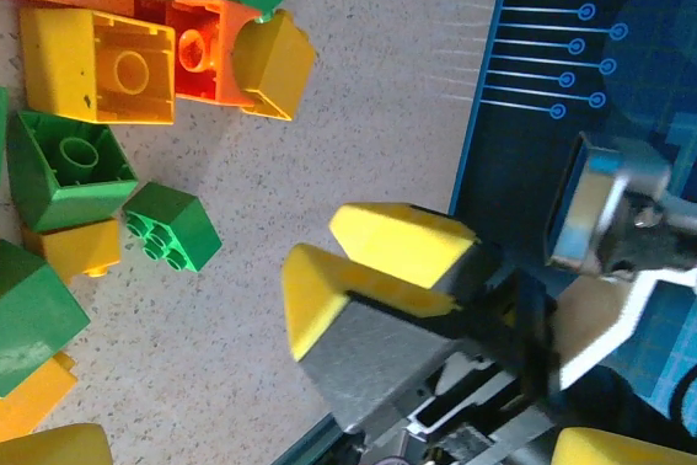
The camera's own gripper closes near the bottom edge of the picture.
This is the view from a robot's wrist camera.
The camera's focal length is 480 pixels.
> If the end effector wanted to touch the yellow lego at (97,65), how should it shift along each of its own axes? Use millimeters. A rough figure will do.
73 to the left, then 63 up, then 91 forward
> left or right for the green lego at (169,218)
left
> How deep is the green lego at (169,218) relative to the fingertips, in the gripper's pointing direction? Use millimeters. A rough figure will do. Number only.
121
